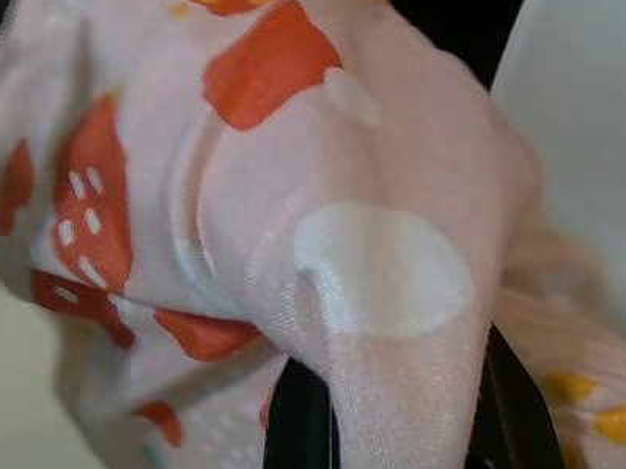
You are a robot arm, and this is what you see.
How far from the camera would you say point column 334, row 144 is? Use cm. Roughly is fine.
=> 8 centimetres.
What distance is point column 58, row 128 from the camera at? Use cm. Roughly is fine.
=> 14 centimetres.
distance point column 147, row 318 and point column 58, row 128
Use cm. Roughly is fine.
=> 5 centimetres.
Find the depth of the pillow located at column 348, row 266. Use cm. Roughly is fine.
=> 7 centimetres.
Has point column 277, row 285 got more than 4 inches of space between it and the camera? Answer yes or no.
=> No.
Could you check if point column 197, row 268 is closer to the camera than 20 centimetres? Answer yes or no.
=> Yes.
